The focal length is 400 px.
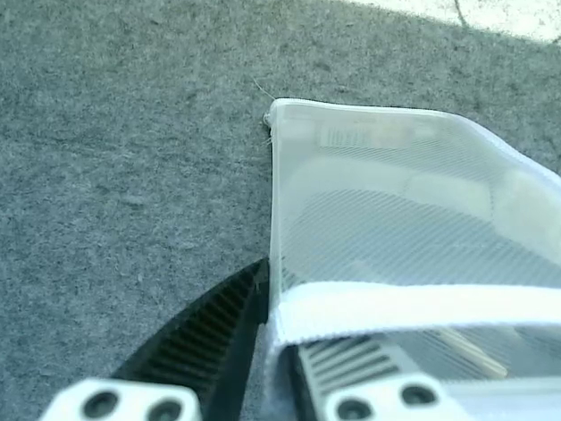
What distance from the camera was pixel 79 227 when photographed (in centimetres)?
27.4

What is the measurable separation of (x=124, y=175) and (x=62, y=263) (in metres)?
0.072

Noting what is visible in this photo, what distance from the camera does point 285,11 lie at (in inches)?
11.05

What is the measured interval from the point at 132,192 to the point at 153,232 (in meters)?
0.031

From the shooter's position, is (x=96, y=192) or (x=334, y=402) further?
(x=96, y=192)

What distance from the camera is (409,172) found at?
0.878 feet

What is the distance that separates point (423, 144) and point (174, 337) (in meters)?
0.225

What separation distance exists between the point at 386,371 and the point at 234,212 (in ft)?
0.664

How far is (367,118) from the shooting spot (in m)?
0.272

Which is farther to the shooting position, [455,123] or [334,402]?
[455,123]

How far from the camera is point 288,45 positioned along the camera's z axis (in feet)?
0.919

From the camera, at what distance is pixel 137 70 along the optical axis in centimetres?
27.8

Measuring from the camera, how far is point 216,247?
0.275 m

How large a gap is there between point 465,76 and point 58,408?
29.9 cm

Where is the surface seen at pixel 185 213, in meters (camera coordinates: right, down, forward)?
(-0.065, 0.002, 0.275)

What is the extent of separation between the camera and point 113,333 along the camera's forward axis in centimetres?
27.2

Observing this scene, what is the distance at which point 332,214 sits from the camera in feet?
0.849

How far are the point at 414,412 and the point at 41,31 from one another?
1.052 ft

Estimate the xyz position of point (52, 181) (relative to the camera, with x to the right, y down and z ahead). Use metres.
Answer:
(-0.154, -0.020, 0.274)

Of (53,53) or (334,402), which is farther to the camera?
(53,53)

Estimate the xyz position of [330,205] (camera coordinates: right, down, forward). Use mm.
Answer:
(33, -3, 260)
